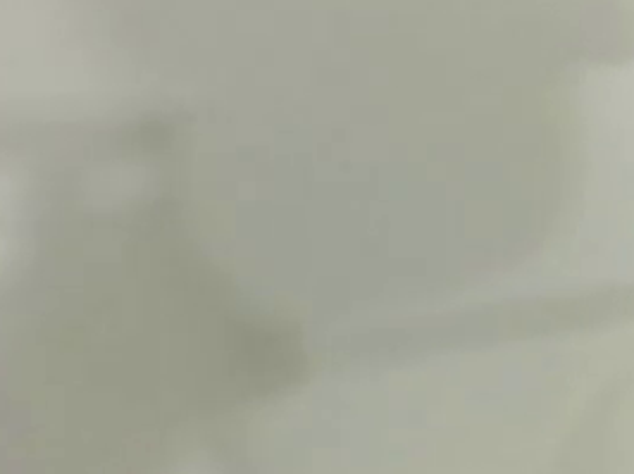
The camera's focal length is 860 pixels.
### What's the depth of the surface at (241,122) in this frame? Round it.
Estimated at 37 centimetres.

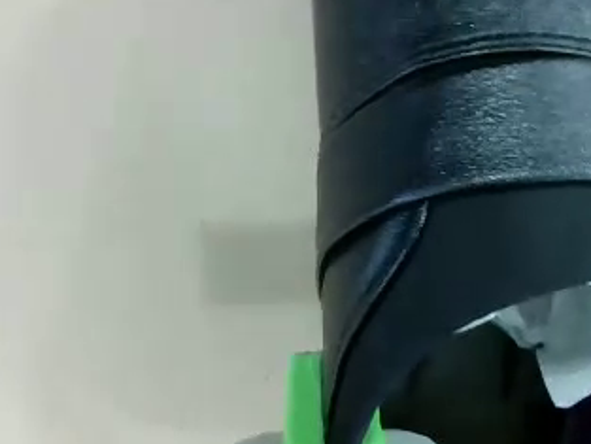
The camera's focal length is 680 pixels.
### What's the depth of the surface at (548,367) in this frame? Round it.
Estimated at 13 centimetres.

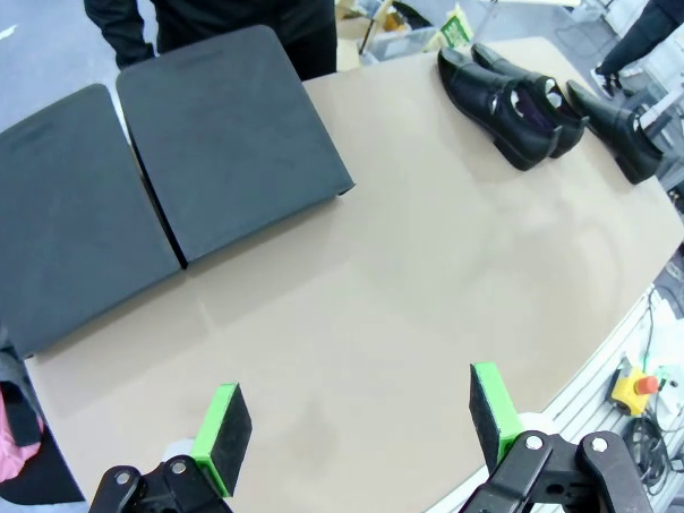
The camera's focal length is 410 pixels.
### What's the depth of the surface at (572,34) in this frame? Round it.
Estimated at 271 centimetres.

